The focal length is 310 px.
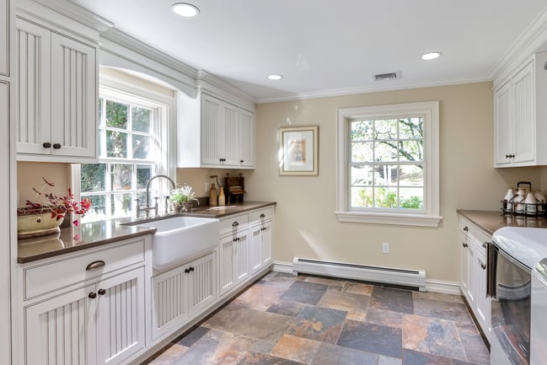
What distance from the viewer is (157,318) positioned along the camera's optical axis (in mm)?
2199

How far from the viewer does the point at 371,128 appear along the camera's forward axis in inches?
150

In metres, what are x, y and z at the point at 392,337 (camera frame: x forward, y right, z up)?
(2.47, 0.93, -1.22)

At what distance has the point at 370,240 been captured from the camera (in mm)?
3712

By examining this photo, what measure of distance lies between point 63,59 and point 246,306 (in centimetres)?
251

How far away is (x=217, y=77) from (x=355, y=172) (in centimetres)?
199

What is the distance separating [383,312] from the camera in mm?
2904

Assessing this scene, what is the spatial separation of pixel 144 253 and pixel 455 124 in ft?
10.8

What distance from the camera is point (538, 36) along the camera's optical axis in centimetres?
212

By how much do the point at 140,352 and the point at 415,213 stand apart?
3.03m

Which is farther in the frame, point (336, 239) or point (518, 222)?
point (336, 239)

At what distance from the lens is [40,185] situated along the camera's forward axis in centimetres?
202

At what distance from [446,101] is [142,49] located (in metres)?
3.08

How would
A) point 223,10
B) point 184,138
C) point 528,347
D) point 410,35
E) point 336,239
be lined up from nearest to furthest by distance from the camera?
point 528,347
point 223,10
point 410,35
point 184,138
point 336,239

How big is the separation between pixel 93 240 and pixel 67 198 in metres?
0.51

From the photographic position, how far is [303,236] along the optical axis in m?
4.01

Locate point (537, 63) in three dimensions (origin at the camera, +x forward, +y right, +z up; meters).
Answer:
(2.22, 1.87, 0.85)

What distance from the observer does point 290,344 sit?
7.78 feet

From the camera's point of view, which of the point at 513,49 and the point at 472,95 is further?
the point at 472,95

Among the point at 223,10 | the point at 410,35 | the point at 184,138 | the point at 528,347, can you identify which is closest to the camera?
the point at 528,347

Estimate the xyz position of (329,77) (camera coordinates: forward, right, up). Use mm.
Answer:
(3308, 601, 1118)

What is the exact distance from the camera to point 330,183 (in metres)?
3.88

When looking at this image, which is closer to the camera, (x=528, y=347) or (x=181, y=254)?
(x=528, y=347)
